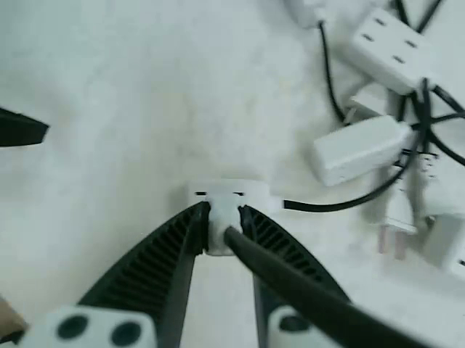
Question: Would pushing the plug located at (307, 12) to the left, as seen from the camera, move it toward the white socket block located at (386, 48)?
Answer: No

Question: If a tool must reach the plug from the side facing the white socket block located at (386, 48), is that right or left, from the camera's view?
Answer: Right

